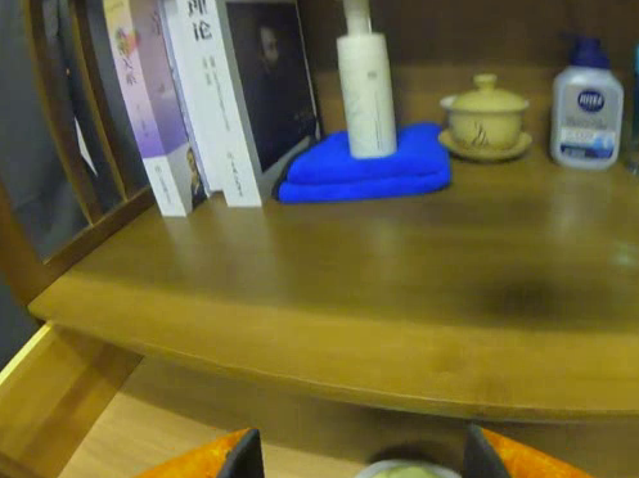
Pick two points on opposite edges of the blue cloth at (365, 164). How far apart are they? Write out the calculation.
True size ≈ 12.9 cm
Edge pixels: (287, 173), (447, 156)
Size in the image = √((447 − 287)² + (173 − 156)²) = 161 px
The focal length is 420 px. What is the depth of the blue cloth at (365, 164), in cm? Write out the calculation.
Distance from the camera = focal length × true size ÷ size in the image = 420 × 12.9 ÷ 161 = 33.7 cm
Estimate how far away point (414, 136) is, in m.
0.387
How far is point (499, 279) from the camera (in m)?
0.216
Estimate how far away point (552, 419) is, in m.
0.146
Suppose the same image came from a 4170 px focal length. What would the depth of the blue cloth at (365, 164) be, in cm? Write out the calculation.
Distance from the camera = focal length × true size ÷ size in the image = 4170 × 12.9 ÷ 161 = 334.1 cm
